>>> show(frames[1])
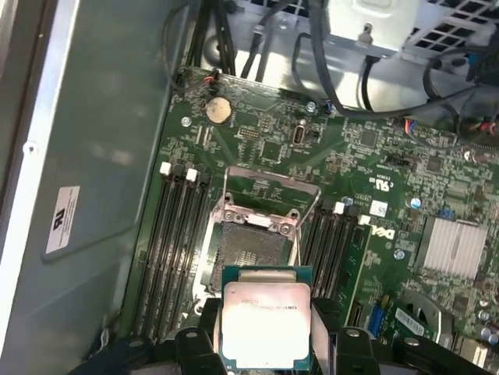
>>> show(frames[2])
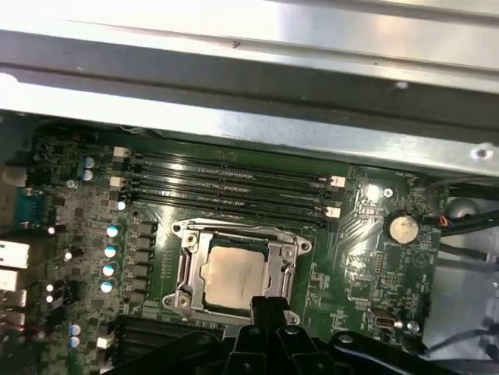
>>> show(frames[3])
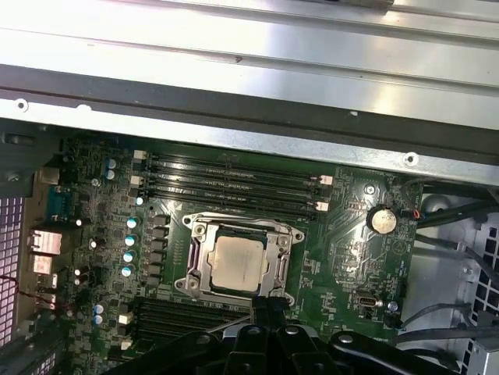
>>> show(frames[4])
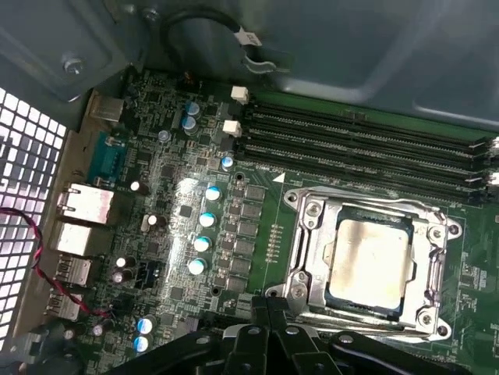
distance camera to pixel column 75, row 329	16 centimetres
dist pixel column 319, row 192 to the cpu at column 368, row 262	5 centimetres
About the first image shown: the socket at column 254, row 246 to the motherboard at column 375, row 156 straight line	12 centimetres
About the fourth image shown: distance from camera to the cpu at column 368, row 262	17 centimetres
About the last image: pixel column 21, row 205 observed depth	13 centimetres
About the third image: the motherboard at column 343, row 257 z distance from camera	26 centimetres
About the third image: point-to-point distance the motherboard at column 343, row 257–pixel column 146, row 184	18 centimetres
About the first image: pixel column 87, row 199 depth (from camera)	16 centimetres
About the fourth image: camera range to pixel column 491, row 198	17 centimetres
